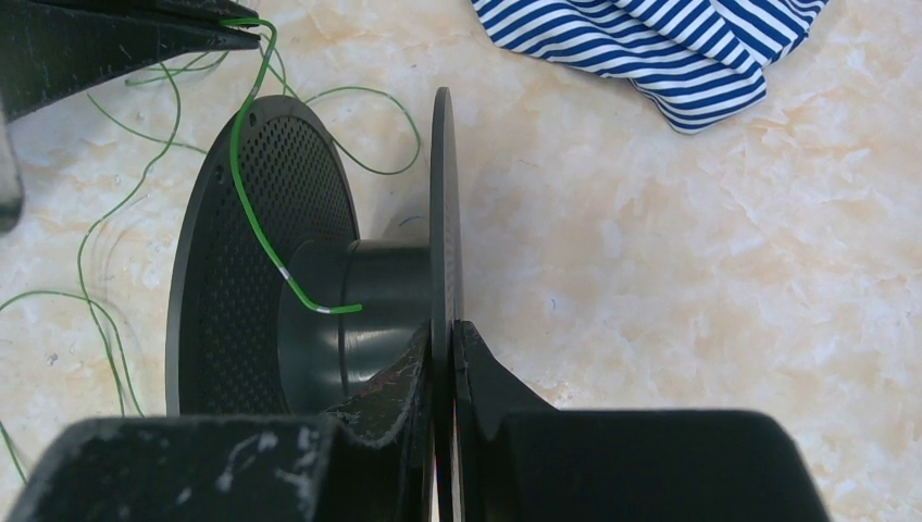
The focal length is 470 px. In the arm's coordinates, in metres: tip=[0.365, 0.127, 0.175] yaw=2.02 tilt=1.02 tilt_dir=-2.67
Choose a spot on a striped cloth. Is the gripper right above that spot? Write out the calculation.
Striped cloth: pixel (689, 48)
Spot straight below the gripper: (460, 333)
Offset right in the picture: about 0.139 m
Offset up in the picture: about 0.171 m
Picture right, in the arm's axes = (cos(yaw), sin(yaw)) = (cos(2.02), sin(2.02)) = (-0.434, 0.901)
Picture up, in the arm's axes = (-sin(yaw), cos(yaw)) = (-0.901, -0.434)
Move = offset right * picture right + offset up * picture up = 0.139 * (-0.434, 0.901) + 0.171 * (-0.901, -0.434) = (-0.214, 0.051) m
Goal = tip + move = (0.365, 0.127) + (-0.214, 0.051) = (0.151, 0.178) m
Distance to move = sqrt((-0.214)^2 + 0.051^2) = 0.220 m
Lined up (within 0.02 m)? 0.220 >= 0.02, so no
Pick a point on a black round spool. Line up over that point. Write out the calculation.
Black round spool: pixel (263, 356)
Spot straight below the gripper: (460, 333)
Offset right in the picture: about -0.062 m
Offset up in the picture: about -0.009 m
Picture right, in the arm's axes = (cos(yaw), sin(yaw)) = (cos(2.02), sin(2.02)) = (-0.434, 0.901)
Picture up, in the arm's axes = (-sin(yaw), cos(yaw)) = (-0.901, -0.434)
Move = offset right * picture right + offset up * picture up = -0.062 * (-0.434, 0.901) + (-0.009) * (-0.901, -0.434) = (0.035, -0.052) m
Goal = tip + move = (0.365, 0.127) + (0.035, -0.052) = (0.400, 0.075) m
Distance to move = sqrt(0.035^2 + (-0.052)^2) = 0.063 m
Lined up already (within 0.02 m)? 0.063 >= 0.02, so no
